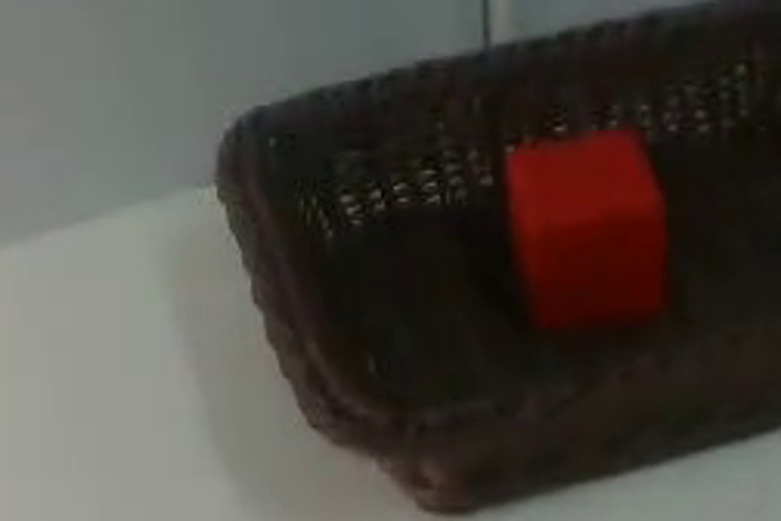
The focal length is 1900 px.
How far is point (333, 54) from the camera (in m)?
0.787
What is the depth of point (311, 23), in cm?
77.3
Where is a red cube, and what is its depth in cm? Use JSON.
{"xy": [587, 224], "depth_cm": 66.5}
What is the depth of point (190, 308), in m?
0.744
